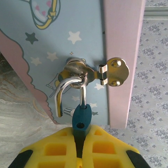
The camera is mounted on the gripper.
How far away does the silvery shackle located at (59, 95) sit from the point where this was shot in cm? Format: JSON
=> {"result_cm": 8.2}
What is the depth value of the tin box located at (65, 32) in cm? Format: JSON
=> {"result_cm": 7.0}
How much more remote from the camera is the point at (157, 73) than the point at (8, 13) in cm? Format: JSON
=> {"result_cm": 55.2}
Report the depth value at the point at (58, 63). Measure in cm. Format: JSON
=> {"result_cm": 8.6}
Where along the depth axis is the point at (78, 84), counting from the camera in cm? Format: JSON
=> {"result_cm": 8.2}
